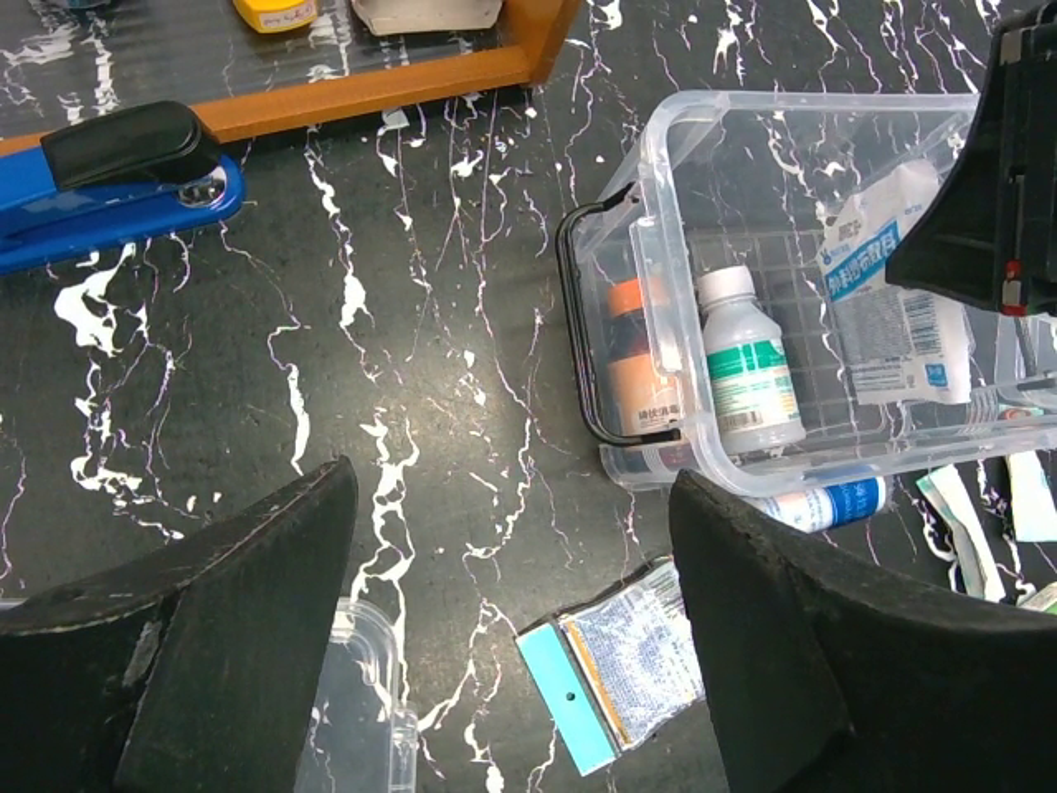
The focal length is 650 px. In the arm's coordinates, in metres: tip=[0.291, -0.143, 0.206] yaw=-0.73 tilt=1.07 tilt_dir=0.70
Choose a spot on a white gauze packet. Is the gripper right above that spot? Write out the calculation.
White gauze packet: at (904, 337)
Going straight down, the gripper lands at: (422, 502)
Gap right in the image ≈ 0.224 m
Gap up in the image ≈ 0.080 m
Image right, in the arm's axes = (cos(yaw), sin(yaw)) = (cos(-0.73), sin(-0.73)) = (0.745, -0.667)
Image up, in the arm's axes = (-sin(yaw), cos(yaw)) = (0.667, 0.745)
Move = gap right × image right + gap up × image up = 0.224 × (0.745, -0.667) + 0.080 × (0.667, 0.745) = (0.220, -0.090) m
Goal = tip + move = (0.291, -0.143) + (0.220, -0.090) = (0.511, -0.233) m
Distance to move = √(0.220² + (-0.090)²) = 0.238 m
Lined up (within 0.02 m)? 0.238 ≥ 0.02, so no
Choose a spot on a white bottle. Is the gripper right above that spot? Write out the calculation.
White bottle: at (753, 400)
Going straight down, the gripper lands at: (422, 502)
Gap right in the image ≈ 0.168 m
Gap up in the image ≈ 0.054 m
Image right, in the arm's axes = (cos(yaw), sin(yaw)) = (cos(-0.73), sin(-0.73)) = (0.745, -0.667)
Image up, in the arm's axes = (-sin(yaw), cos(yaw)) = (0.667, 0.745)
Move = gap right × image right + gap up × image up = 0.168 × (0.745, -0.667) + 0.054 × (0.667, 0.745) = (0.161, -0.072) m
Goal = tip + move = (0.291, -0.143) + (0.161, -0.072) = (0.452, -0.215) m
Distance to move = √(0.161² + (-0.072)²) = 0.176 m
Lined up (within 0.02 m)? 0.176 ≥ 0.02, so no
